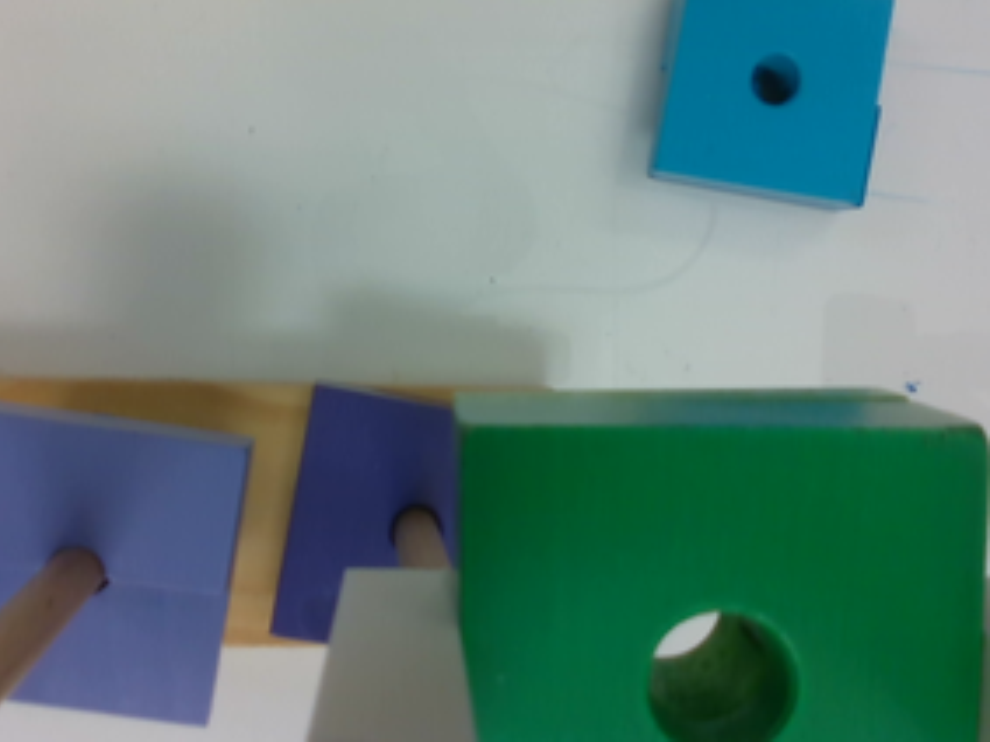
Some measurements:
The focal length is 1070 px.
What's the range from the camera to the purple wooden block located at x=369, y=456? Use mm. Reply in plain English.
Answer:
By my estimate, the purple wooden block located at x=369, y=456 is 334 millimetres from the camera.
